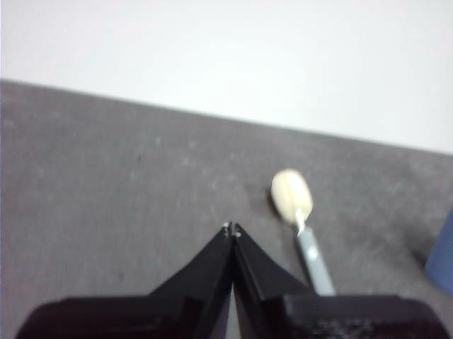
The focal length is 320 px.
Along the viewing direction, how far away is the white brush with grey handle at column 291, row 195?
around 46.3 cm
